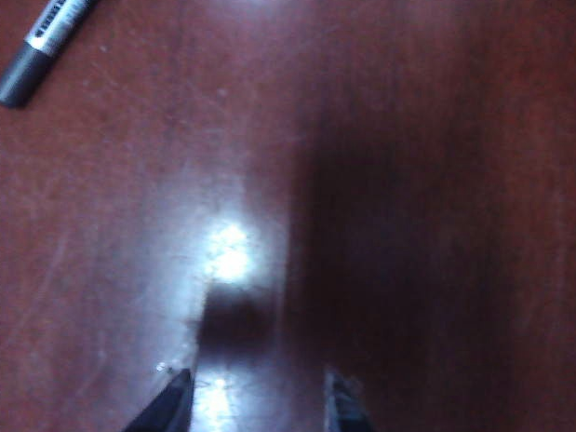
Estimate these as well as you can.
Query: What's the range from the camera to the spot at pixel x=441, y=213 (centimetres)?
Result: 15.3 cm
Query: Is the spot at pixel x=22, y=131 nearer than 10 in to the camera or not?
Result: Yes
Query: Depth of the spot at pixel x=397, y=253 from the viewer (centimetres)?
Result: 15.4 cm
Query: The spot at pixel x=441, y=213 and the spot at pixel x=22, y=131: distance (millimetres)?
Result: 156 mm
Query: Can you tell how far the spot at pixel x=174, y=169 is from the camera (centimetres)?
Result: 15.7 cm
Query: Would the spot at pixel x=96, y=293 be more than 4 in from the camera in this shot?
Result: Yes
